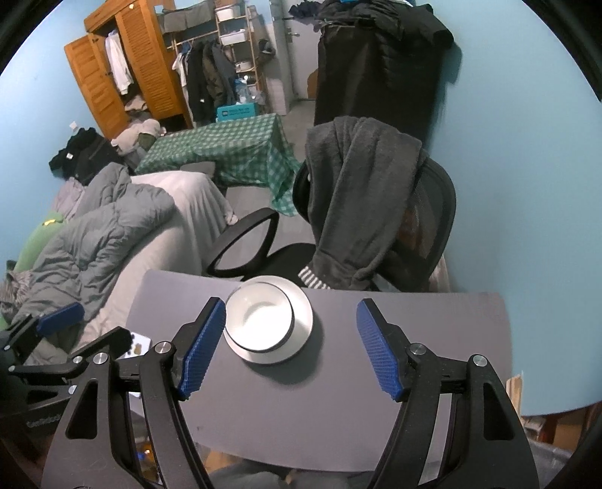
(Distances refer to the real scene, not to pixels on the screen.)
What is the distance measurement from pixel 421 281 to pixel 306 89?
8.427 ft

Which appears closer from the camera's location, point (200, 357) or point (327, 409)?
point (200, 357)

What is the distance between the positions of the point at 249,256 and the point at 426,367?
1245mm

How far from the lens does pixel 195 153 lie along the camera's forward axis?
1.357m

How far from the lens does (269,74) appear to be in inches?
68.67

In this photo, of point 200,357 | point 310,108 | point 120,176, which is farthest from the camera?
point 310,108

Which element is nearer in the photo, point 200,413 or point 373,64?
point 200,413

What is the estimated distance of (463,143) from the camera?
545 mm

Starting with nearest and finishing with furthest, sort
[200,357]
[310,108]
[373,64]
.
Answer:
[200,357] < [373,64] < [310,108]

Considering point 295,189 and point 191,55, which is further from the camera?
point 191,55

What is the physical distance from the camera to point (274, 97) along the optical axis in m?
1.958

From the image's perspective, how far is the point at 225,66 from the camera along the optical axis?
54.18 inches

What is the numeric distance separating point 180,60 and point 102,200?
1.316 m

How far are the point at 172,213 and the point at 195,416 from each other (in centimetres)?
81.3

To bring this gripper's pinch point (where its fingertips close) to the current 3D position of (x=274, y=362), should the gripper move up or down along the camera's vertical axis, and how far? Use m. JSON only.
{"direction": "down", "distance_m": 0.152}

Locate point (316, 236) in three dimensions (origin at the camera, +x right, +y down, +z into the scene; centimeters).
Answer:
(7.1, -2.4, 67.7)

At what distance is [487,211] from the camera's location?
1.538ft

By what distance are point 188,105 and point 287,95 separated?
101.9cm

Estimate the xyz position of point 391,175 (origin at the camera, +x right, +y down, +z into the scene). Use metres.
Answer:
(0.198, -0.138, 0.420)

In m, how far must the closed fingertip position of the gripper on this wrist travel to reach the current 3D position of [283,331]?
0.198

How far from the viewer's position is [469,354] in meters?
0.326

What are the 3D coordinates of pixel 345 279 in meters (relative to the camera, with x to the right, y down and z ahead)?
(0.150, 0.101, 0.648)

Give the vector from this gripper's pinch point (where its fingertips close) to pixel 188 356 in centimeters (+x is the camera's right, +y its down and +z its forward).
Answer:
(-4.0, 0.6, -5.5)

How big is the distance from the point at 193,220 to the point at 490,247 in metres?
1.166

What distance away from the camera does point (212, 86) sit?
58.35 inches

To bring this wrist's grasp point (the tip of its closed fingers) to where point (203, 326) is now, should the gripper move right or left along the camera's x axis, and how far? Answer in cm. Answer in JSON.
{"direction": "left", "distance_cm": 4.0}

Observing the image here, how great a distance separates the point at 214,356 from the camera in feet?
1.286
